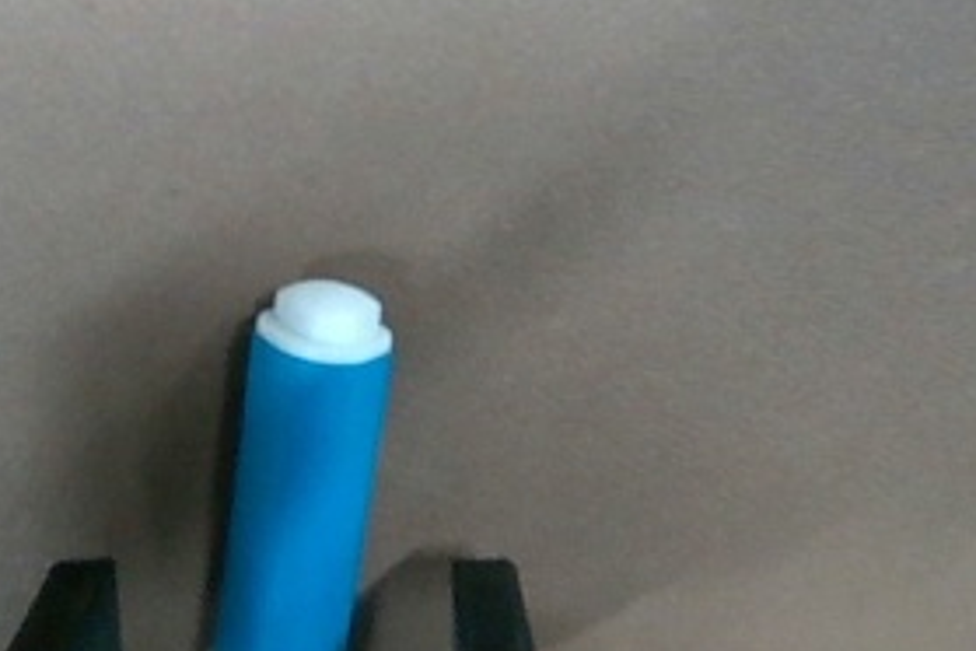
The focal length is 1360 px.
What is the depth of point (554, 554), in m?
0.167
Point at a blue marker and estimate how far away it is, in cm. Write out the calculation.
Position in the image: (320, 362)
Endpoints: (219, 621), (347, 639)
Span in pixels = √((347 - 219)² + (639 - 621)²) = 129 px
Real span ≈ 1.4 cm
Distance from the camera = focal length × real span / span in pixels = 1360 × 1.4 / 129 = 14.8 cm
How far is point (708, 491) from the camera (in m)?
0.167
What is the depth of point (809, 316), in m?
0.164
